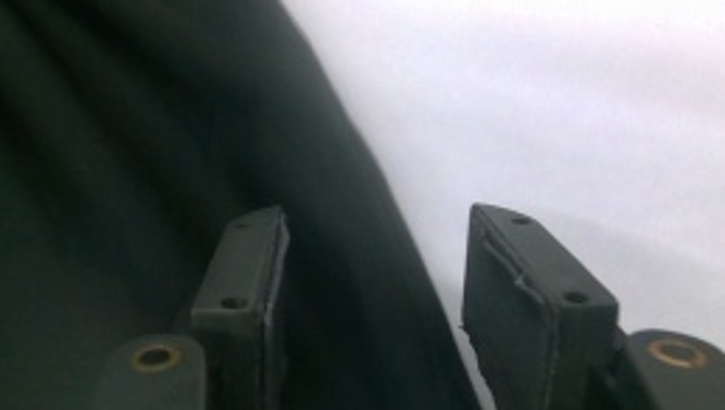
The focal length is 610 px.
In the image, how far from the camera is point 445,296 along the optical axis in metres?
0.133

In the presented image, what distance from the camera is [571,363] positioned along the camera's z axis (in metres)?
0.073

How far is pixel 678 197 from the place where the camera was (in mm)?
144

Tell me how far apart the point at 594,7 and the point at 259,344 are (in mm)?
140

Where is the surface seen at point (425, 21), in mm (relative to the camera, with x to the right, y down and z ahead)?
(18, -53, 178)

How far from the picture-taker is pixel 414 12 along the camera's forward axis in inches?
7.06

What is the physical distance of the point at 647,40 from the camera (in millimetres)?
161

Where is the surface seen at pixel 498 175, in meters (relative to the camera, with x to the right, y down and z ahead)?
(0.034, -0.007, 0.156)

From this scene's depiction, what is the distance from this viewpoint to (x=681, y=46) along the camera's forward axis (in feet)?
0.520

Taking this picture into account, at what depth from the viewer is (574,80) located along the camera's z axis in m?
0.161

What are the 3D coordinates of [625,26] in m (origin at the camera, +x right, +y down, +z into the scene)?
(0.068, -0.046, 0.164)

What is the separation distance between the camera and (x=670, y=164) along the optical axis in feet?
0.482

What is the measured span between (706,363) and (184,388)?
0.185 ft

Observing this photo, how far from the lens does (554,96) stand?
6.31 inches
